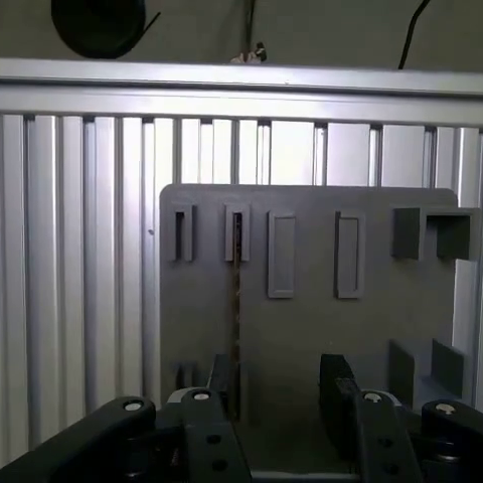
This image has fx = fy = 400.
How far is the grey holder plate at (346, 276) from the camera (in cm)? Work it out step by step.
Actual span ≈ 20.4 cm
Edges: (161, 326), (450, 330)
Apparent span = √((450 - 161)² + (330 - 326)²) = 289 px
Distance from the camera = focal length × actual span / apparent span = 400 × 20.4 / 289 = 28.2 cm
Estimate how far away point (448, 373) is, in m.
0.26
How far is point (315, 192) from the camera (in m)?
0.27
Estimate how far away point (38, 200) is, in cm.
26.8
